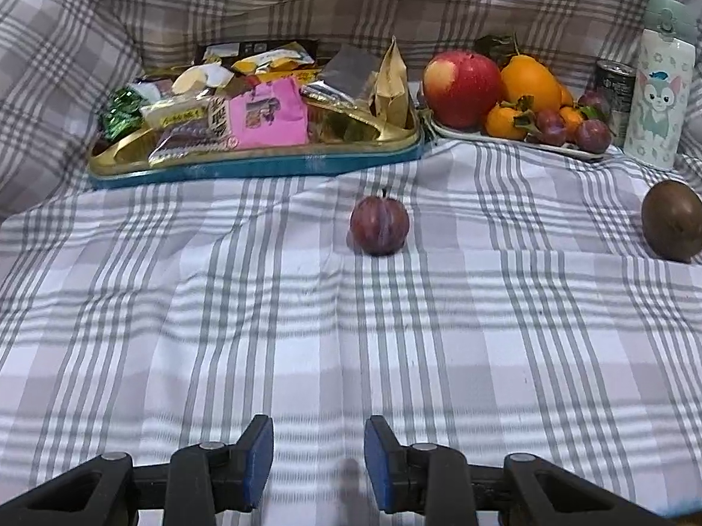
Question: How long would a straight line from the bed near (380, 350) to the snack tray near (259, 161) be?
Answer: Just about 190 mm.

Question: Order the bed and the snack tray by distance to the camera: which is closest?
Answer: The bed sits closer.

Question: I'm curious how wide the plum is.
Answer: Something like 40 mm.

